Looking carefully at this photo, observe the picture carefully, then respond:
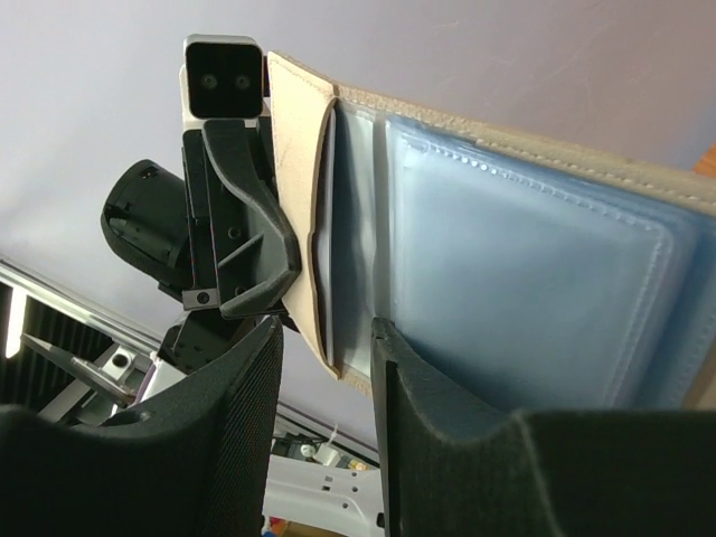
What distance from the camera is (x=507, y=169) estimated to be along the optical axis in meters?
0.105

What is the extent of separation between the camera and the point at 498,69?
1.892ft

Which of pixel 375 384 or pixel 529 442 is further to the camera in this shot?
pixel 375 384

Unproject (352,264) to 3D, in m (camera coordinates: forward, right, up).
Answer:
(0.155, -0.002, 0.001)

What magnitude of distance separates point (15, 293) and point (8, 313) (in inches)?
6.33

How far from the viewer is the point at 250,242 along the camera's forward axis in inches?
8.44

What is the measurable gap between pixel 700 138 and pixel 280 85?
58.6 centimetres

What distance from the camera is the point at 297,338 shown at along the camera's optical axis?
0.801m

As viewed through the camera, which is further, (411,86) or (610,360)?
(411,86)

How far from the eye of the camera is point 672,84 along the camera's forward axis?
54.8 cm

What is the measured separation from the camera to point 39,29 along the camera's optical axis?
0.641 m

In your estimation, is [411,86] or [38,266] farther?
[38,266]

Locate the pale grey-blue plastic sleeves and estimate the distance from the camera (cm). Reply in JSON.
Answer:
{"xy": [516, 281], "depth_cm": 11.2}

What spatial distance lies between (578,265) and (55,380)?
16.216 ft

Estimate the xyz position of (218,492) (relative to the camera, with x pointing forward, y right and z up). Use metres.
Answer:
(0.074, -0.022, -0.035)

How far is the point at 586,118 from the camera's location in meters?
0.581

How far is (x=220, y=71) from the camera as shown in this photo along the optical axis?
265 millimetres

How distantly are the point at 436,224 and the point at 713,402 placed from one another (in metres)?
0.068
